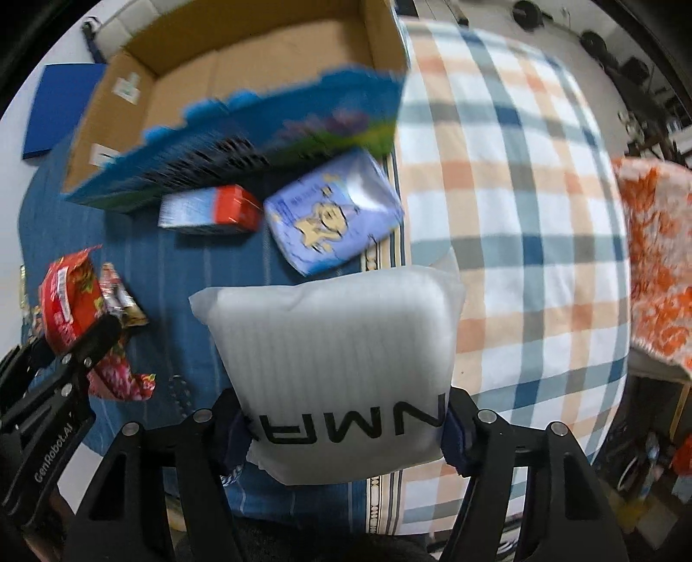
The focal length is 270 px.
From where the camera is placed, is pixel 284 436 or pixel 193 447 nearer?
pixel 193 447

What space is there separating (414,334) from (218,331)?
0.060 metres

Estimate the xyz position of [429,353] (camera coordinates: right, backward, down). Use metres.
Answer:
(0.025, -0.074, 0.017)

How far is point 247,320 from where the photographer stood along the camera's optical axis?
0.251 feet

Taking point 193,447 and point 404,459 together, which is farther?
point 404,459

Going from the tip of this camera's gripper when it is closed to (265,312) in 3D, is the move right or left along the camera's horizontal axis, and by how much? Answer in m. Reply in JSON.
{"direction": "left", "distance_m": 0.024}

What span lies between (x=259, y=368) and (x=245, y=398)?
0.042 ft

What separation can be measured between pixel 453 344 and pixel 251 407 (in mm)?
67

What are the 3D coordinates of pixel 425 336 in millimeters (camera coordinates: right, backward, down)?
(23, -73, 12)

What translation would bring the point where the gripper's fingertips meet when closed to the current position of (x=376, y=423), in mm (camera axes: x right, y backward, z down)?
(9, 52, 4)

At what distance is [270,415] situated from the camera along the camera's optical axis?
0.077 metres

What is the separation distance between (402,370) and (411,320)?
0.049 feet

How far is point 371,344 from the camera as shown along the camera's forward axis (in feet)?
0.245

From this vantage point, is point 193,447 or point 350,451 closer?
point 193,447

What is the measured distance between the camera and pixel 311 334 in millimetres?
75

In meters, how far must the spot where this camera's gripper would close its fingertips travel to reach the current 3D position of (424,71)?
0.291

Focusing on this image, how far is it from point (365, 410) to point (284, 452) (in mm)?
34

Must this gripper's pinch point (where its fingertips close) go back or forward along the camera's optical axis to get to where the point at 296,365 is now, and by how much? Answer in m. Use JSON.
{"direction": "back", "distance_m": 0.054}

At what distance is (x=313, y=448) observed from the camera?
79mm

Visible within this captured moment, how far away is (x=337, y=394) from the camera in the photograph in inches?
2.99

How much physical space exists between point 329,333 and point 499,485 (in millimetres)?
61

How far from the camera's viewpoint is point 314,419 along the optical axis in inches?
3.03

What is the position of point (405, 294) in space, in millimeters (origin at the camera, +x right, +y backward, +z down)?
(17, -74, 0)

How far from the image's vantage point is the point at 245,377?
0.253ft

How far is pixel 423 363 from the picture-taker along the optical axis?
0.243 ft
